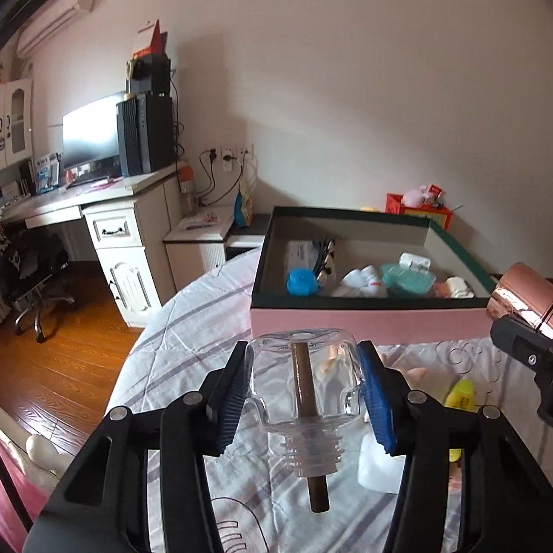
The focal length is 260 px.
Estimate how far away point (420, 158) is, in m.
1.233
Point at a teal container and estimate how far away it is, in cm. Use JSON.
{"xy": [408, 276], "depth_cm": 29.6}
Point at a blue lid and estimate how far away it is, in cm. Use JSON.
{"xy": [303, 283], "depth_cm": 20.5}
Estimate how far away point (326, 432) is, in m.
0.086
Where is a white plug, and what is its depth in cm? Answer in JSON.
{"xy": [378, 466], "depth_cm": 12.2}
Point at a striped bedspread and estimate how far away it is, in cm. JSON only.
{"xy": [180, 353], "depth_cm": 22.8}
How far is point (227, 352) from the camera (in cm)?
23.5
